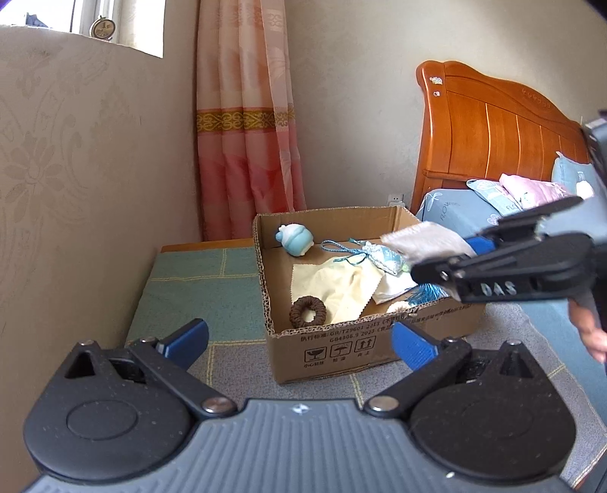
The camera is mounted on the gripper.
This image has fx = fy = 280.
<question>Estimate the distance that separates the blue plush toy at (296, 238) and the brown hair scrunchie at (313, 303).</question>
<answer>12.1 cm</answer>
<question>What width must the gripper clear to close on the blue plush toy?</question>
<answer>5.4 cm</answer>
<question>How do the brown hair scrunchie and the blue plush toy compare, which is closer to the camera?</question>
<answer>the brown hair scrunchie</answer>
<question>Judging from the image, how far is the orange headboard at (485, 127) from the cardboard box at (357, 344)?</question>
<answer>136.3 cm</answer>
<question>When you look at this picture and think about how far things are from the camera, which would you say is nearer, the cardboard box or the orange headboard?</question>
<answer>the cardboard box</answer>
